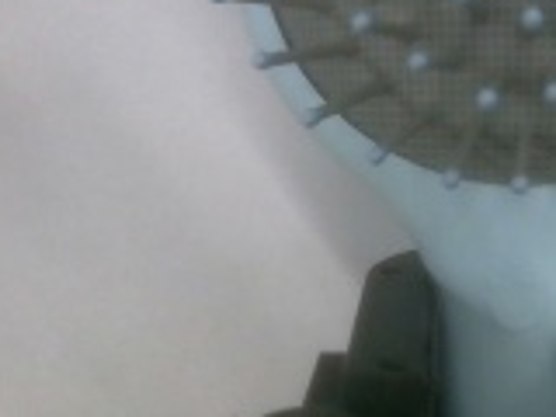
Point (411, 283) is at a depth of 8.7cm.
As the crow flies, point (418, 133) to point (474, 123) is 0.6cm.
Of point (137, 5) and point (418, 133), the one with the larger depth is point (137, 5).
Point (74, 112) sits 15.6cm from the camera.
